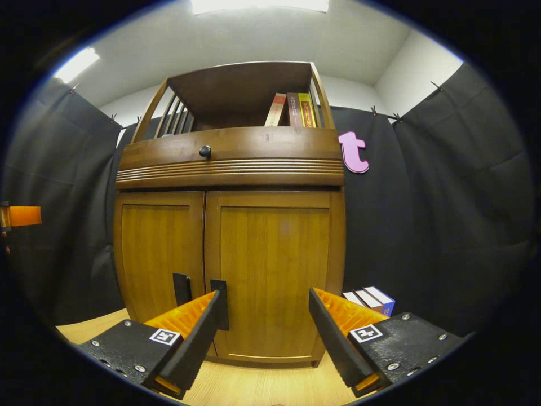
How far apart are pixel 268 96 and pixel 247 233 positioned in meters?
0.735

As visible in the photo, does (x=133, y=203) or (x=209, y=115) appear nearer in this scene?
(x=133, y=203)

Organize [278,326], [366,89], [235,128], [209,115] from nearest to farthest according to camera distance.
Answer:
[278,326]
[235,128]
[209,115]
[366,89]

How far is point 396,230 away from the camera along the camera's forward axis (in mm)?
815

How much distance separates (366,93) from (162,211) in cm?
249.9

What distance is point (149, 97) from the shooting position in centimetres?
153.3

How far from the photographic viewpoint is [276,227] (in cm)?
33.8

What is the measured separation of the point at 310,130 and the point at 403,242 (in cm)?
89.3

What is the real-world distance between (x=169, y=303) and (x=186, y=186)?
0.317 metres

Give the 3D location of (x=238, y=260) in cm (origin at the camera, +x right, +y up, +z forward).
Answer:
(-6.1, -12.8, 33.2)

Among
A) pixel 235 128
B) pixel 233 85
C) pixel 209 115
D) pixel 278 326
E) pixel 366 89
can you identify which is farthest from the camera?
pixel 366 89

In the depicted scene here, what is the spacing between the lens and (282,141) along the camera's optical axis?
36.4cm

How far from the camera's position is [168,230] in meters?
0.343

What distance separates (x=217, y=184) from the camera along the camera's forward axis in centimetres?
34.5

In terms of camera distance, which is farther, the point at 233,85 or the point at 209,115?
the point at 209,115

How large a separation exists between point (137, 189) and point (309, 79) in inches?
29.60

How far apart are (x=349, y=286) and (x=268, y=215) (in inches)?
30.59

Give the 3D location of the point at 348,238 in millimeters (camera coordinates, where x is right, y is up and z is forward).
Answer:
(400, -200, 845)

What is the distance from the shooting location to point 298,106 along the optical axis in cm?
57.0

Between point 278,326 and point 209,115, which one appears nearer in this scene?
point 278,326

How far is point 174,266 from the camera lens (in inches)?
12.99

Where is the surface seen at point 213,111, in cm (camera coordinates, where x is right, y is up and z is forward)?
(-30.2, 56.4, 83.2)

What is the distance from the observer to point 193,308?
104 millimetres
